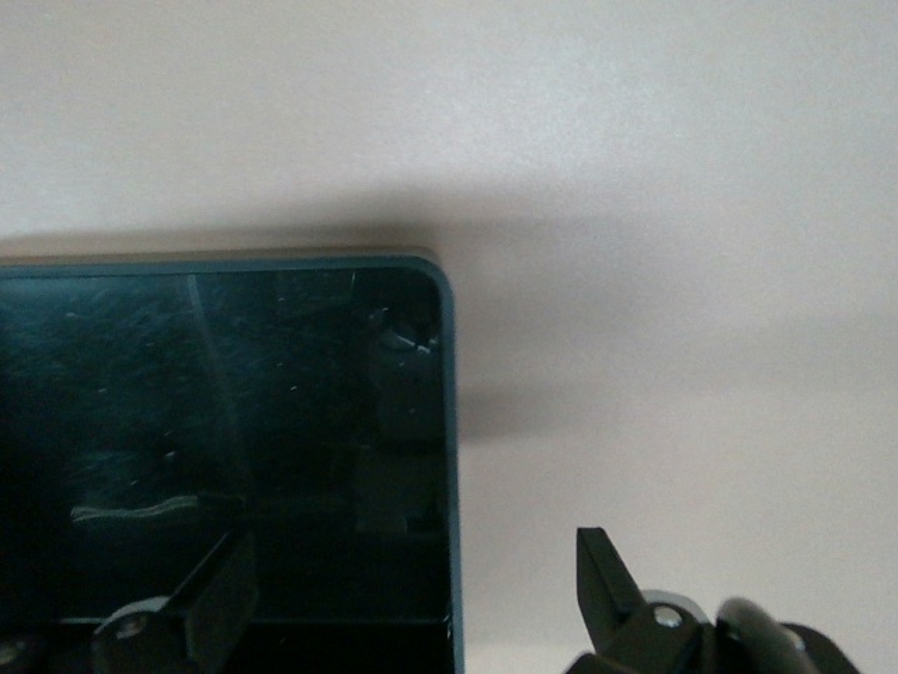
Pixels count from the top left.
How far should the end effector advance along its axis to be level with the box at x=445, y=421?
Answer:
About 4.4 inches
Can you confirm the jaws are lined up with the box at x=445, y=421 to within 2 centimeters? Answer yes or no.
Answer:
Yes
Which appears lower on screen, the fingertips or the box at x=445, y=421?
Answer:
The fingertips
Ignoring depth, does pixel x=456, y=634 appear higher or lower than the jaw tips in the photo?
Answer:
Lower
